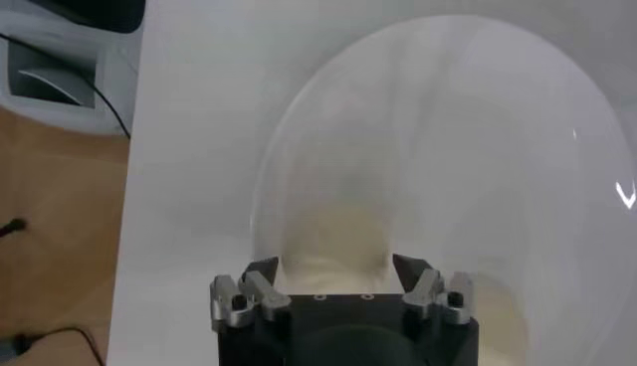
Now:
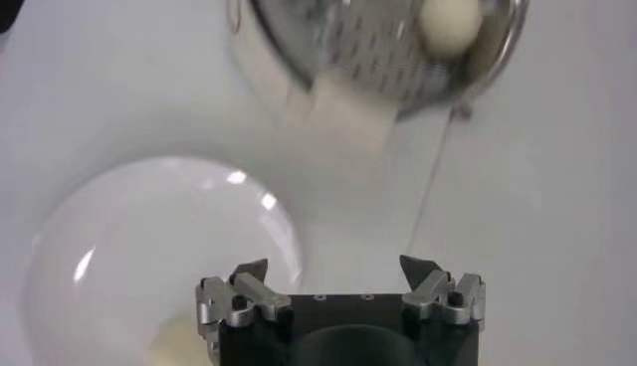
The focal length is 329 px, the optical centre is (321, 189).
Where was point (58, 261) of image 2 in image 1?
[286, 216]
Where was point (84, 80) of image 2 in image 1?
out of view
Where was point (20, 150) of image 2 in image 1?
[206, 66]
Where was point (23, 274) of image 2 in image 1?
[251, 239]
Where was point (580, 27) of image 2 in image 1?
out of view
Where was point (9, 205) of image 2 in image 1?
[210, 147]
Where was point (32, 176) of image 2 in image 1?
[227, 101]
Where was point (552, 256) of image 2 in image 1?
out of view
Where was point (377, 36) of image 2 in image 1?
out of view
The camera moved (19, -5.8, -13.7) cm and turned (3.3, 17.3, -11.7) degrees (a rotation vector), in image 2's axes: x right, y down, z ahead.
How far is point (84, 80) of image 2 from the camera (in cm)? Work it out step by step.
Same point in image 1: out of view, so can't triangulate
Estimated depth ≈ 37.1 cm
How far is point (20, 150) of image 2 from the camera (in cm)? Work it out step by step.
Same point in image 1: (206, 66)
Lens distortion: small
Without the rotation = (206, 66) rotated by (-3.3, -17.3, 11.7) degrees = (114, 36)
Disparity in y = 36 - 150 = -114 px
Pixels from centre = 36 - 189 = -153 px
Depth = (focal length * move down - pixels from centre * move ahead) / disparity = (329 * (-5.8) - (-153) * (-13.7)) / (-114) = (-1908.2 - 2096.1) / (-114) = -4004.3 / (-114) = 35.1 cm
